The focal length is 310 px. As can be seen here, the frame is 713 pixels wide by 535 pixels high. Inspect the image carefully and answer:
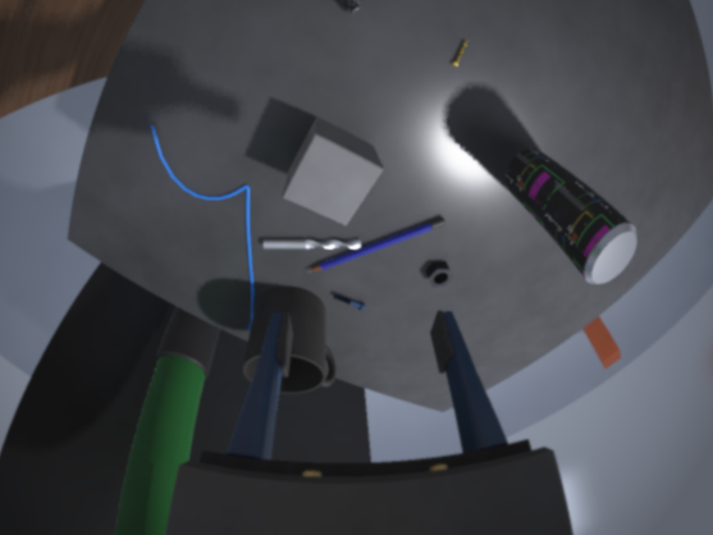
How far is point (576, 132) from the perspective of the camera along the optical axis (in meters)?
0.231

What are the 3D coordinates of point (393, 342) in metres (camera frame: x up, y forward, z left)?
(-0.104, 0.414, -0.052)

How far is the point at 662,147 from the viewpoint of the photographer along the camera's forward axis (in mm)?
235

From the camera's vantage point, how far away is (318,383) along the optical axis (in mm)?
308

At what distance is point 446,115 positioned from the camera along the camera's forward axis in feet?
0.729

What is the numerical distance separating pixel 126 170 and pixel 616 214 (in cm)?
39.9

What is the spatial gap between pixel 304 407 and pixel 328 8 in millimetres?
735

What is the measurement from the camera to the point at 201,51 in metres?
0.168

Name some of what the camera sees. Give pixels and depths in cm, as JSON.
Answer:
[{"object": "can", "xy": [572, 215], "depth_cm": 17.5}, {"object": "nut", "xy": [442, 277], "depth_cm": 33.3}, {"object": "bolt", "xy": [460, 54], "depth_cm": 18.5}, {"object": "cube", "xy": [332, 172], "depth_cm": 19.5}, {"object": "pencil", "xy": [380, 245], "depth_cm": 29.4}]

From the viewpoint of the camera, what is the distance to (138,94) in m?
0.178

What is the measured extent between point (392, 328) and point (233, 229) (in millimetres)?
232

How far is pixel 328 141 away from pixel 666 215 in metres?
0.533

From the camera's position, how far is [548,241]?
12.56 inches

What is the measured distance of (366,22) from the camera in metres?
0.170

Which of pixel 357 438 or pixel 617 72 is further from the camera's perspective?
pixel 357 438

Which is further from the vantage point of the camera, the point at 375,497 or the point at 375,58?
the point at 375,58

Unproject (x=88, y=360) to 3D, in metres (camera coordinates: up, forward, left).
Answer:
(-0.169, 0.372, 0.462)
